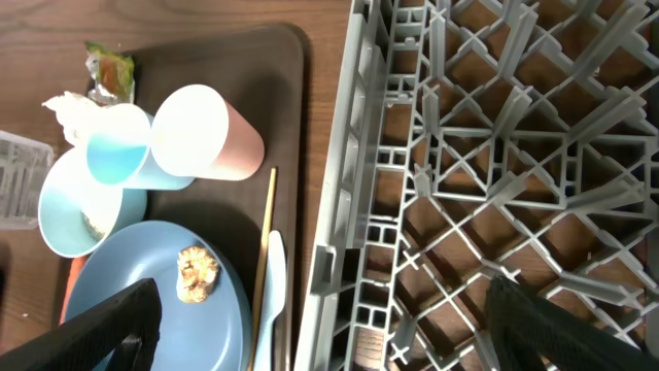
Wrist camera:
Q: If you stood in front of the camera looking at it, would the blue plate at (204,328) be on your right?
A: no
B: yes
A: B
Q: If you cut the picture in two and binned the half without the blue plate at (204,328), which half, left or right, did you bin?
A: right
B: left
A: A
